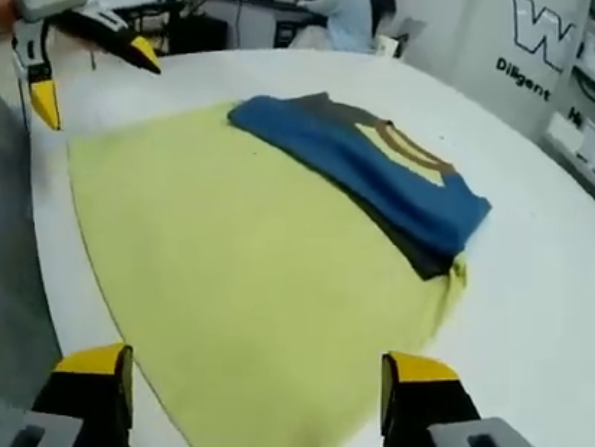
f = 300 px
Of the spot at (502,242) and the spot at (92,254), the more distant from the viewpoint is the spot at (502,242).
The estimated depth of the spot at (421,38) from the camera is 2.045 metres.
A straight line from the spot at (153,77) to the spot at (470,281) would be 0.541 metres long.
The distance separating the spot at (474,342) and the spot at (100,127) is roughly 0.449 metres.
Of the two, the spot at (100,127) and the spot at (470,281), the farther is the spot at (100,127).
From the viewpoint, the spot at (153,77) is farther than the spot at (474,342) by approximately 0.228 metres.
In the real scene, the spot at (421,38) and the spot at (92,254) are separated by 2.700 metres, point to point.
